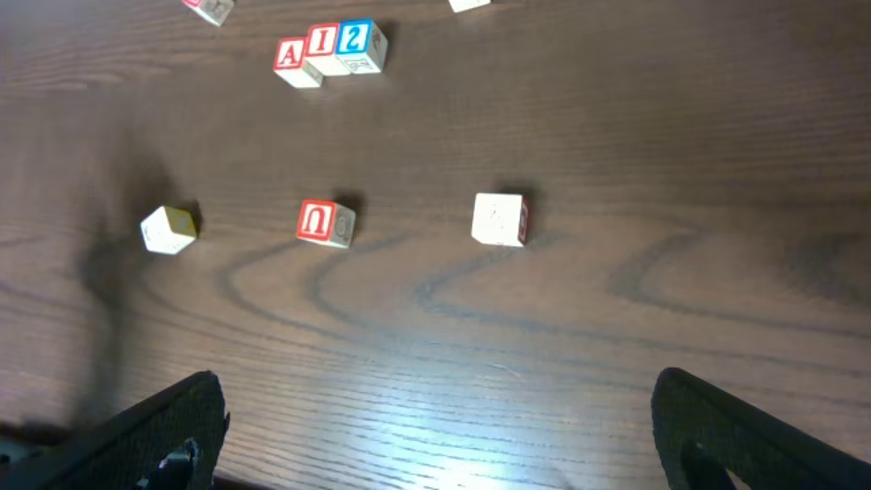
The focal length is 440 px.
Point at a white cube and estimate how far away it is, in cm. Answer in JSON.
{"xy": [500, 218], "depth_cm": 28.1}
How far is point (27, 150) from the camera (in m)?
0.533
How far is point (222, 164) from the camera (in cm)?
41.6
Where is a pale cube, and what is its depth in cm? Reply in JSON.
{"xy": [361, 52], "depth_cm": 34.3}
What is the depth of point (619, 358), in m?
0.270
